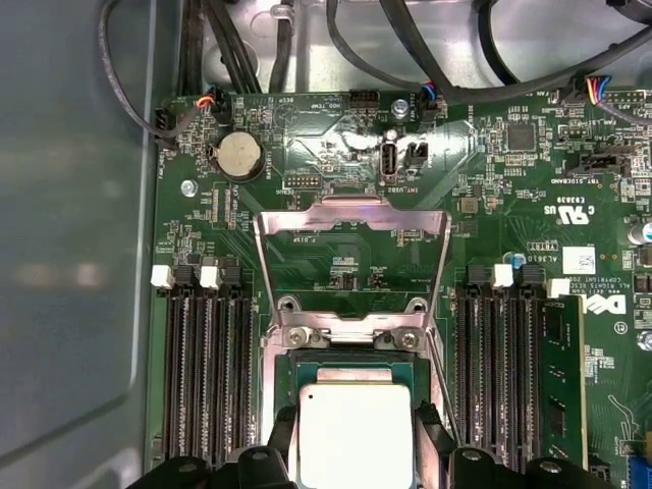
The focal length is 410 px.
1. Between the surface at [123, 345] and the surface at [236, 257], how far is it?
From the surface at [236, 257] to the surface at [123, 345] it is 5.8 centimeters.
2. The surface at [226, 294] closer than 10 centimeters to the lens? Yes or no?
No
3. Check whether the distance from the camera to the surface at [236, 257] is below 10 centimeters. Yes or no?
No
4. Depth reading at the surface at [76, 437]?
Along the camera's viewing axis, the surface at [76, 437] is 13.7 centimeters out.
